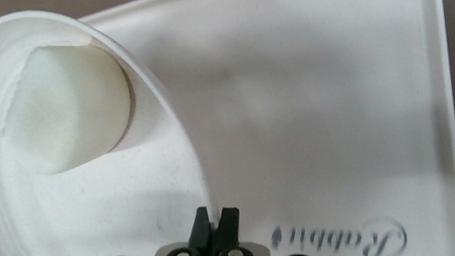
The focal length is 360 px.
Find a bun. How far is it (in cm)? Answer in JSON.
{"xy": [66, 108], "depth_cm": 16.3}
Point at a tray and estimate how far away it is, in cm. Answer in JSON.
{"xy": [330, 115], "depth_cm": 21.2}
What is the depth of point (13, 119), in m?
0.166
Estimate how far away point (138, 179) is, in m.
0.197
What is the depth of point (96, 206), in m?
0.211
